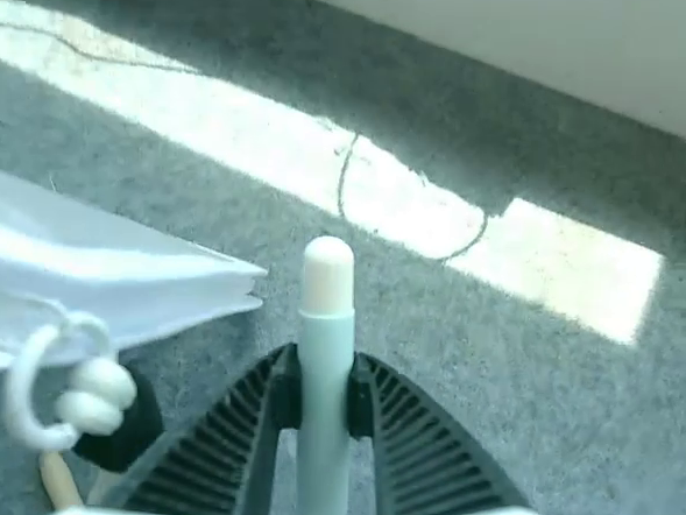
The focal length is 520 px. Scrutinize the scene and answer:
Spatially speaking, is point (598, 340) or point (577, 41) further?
point (577, 41)

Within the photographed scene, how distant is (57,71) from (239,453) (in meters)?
0.346

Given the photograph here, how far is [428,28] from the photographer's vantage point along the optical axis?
393mm

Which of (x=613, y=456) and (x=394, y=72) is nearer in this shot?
(x=613, y=456)

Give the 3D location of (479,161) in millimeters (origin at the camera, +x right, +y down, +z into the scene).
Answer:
(91, -64, 348)

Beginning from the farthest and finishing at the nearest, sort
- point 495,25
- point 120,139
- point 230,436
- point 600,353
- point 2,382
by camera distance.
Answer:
point 495,25 → point 120,139 → point 600,353 → point 2,382 → point 230,436

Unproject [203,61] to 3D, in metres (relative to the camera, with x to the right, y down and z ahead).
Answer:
(-0.096, -0.136, 0.368)

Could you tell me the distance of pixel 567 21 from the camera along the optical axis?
345mm

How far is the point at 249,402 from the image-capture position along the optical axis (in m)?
0.108

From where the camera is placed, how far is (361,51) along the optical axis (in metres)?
0.388

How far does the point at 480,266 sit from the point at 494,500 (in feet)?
0.787

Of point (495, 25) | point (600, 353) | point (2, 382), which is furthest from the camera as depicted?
point (495, 25)

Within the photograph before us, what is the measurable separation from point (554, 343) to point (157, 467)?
0.253 m

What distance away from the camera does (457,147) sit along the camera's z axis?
0.353 meters

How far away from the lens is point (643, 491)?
25.5 cm

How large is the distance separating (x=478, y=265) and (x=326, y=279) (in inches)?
8.20

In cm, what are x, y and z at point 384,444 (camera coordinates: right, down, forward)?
(0.8, 3.4, 9.4)

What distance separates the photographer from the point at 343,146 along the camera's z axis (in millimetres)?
344

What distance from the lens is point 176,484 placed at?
0.083m

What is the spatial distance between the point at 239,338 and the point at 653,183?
0.291 m

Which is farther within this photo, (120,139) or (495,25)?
(495,25)

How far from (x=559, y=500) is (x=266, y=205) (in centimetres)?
22.2

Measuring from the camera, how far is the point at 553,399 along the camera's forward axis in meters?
0.275
